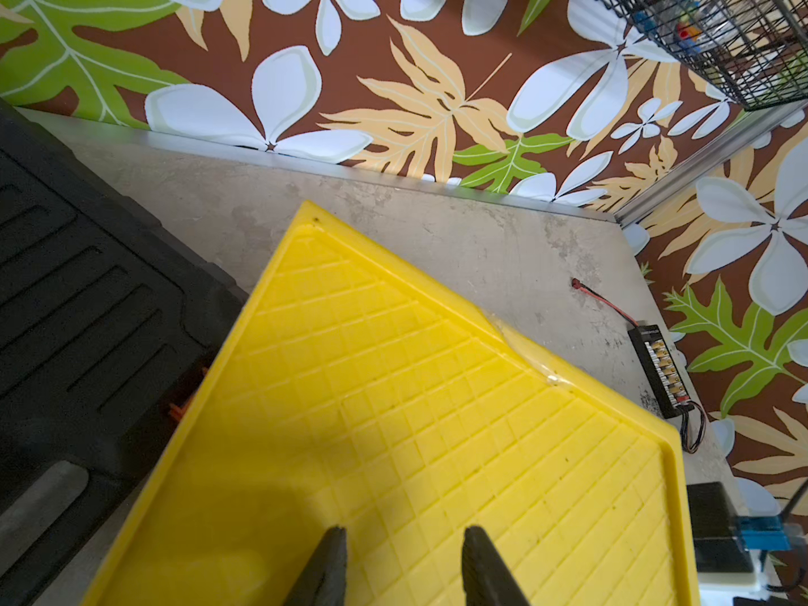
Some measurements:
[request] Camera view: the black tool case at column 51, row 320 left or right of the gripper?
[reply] Left
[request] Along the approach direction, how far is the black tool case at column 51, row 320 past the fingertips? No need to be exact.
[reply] About 12 cm
